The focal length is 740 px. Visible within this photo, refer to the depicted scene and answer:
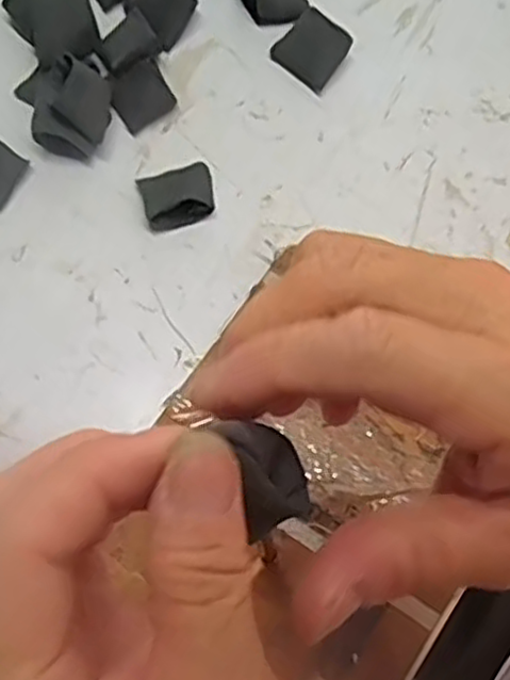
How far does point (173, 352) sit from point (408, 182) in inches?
6.87

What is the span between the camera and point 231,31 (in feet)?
1.653

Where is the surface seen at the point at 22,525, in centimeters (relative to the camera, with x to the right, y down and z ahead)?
(-4.0, 3.3, 12.6)

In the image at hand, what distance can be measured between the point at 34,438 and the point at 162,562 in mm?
291

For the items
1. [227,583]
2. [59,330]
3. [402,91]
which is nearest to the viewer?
[227,583]

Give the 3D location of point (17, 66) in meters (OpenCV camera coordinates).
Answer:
(-0.148, -0.166, 0.493)

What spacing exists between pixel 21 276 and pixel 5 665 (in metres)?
0.345

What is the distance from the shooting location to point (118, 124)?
0.479 meters

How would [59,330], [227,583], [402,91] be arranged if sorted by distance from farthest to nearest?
1. [402,91]
2. [59,330]
3. [227,583]

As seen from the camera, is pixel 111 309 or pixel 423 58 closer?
pixel 111 309

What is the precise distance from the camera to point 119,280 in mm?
440

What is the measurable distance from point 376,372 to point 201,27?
0.417 meters

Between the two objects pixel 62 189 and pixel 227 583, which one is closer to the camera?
pixel 227 583

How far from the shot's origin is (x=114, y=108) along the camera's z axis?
479mm

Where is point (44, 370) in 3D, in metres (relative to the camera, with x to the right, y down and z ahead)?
(-0.118, 0.018, 0.418)

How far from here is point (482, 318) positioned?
0.155m

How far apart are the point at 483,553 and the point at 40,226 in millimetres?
366

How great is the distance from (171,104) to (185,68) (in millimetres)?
26

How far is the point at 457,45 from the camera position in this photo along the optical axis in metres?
0.495

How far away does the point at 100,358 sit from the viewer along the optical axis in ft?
1.378

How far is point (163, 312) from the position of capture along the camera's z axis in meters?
0.431

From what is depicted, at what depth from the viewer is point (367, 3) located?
51.1 centimetres
